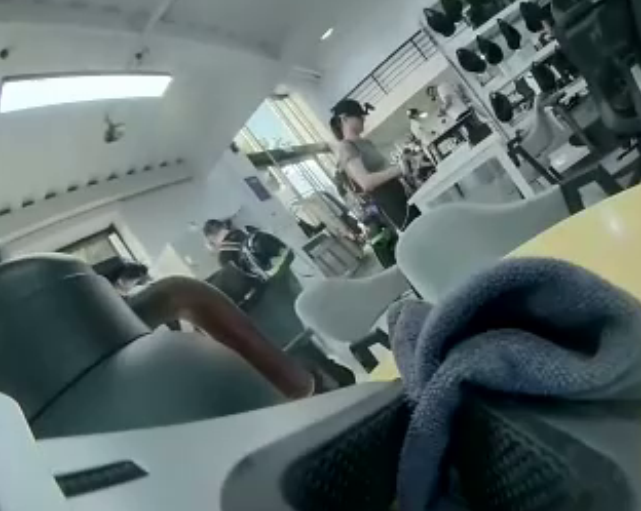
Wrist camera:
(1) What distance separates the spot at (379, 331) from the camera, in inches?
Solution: 30.8 inches
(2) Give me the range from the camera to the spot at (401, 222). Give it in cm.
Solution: 190.1 centimeters
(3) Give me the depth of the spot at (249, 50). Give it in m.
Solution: 2.824 meters
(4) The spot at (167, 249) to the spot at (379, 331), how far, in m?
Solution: 2.827 meters
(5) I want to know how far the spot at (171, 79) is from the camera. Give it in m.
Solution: 2.163 meters
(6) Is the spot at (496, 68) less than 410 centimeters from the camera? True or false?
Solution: true
